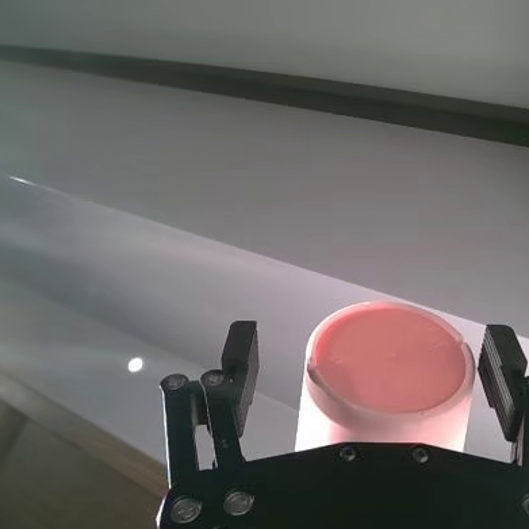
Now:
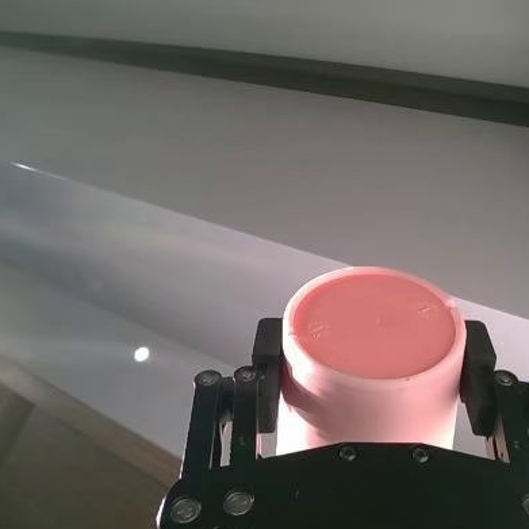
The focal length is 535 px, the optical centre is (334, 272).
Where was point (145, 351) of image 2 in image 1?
[139, 361]
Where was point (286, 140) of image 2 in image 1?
[283, 155]
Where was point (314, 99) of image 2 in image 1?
[311, 115]
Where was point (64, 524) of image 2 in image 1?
out of view
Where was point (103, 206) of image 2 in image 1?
[102, 219]
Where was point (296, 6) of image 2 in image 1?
[295, 25]
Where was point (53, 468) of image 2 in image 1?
[47, 480]
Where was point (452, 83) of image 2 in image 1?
[447, 101]
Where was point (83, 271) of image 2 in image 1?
[79, 282]
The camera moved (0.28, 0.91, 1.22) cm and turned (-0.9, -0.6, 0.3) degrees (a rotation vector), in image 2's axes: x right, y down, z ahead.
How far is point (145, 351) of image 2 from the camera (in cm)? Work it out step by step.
In image 1: (139, 361)
Lens distortion: small
Without the rotation = (139, 361) rotated by (0.9, 0.6, -0.3) degrees = (146, 353)
Parallax in y = 353 - 351 = 2 px, too small to triangulate
Depth ≈ 136.6 cm
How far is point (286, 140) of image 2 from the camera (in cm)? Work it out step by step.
In image 1: (283, 155)
Lens distortion: small
Without the rotation = (283, 155) rotated by (0.9, 0.6, -0.3) degrees = (288, 147)
Parallax in y = 147 - 140 = 7 px, too small to triangulate
Depth ≈ 94.3 cm
